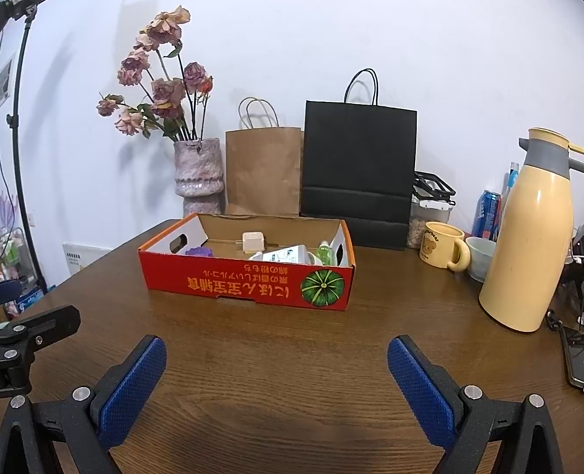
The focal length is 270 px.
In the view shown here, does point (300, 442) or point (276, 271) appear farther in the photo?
point (276, 271)

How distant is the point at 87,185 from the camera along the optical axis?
2.735 feet

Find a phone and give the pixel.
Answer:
[582,365]

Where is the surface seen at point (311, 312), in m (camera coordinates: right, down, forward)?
(0.028, 0.105, 0.362)

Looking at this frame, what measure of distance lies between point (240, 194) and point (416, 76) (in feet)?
1.881

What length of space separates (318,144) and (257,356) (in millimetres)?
456

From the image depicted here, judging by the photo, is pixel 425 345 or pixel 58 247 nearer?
pixel 425 345

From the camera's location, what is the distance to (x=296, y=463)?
0.156 metres

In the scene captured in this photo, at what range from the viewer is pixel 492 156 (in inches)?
22.56

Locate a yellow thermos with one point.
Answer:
[529, 232]

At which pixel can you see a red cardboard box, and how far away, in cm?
[247,284], 36.5 cm

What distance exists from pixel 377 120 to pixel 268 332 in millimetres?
480

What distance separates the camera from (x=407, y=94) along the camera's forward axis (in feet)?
1.890

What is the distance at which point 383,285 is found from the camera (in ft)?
1.440

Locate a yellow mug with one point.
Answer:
(445,245)

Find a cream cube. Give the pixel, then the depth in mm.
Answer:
(252, 241), 534 mm

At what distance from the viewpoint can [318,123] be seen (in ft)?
1.810

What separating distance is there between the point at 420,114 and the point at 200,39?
65.4 cm

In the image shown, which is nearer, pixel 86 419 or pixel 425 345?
pixel 86 419

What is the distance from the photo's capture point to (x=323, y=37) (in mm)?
555

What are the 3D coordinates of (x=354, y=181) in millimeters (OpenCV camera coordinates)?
(139, -124, 573)

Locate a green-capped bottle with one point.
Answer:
(325, 253)

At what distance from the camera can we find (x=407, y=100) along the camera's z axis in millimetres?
581
